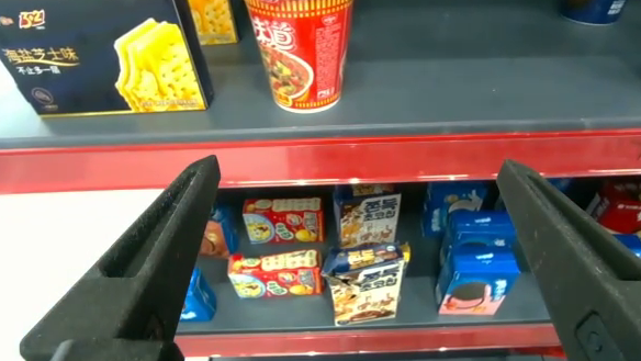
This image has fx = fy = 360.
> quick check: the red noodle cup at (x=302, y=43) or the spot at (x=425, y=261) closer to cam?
the red noodle cup at (x=302, y=43)
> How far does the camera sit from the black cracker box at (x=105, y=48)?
~29.6cm
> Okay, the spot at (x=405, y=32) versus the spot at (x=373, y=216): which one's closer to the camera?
the spot at (x=405, y=32)
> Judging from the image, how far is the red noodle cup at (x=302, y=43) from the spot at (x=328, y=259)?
~31.9cm
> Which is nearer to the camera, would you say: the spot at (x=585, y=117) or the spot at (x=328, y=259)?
the spot at (x=585, y=117)
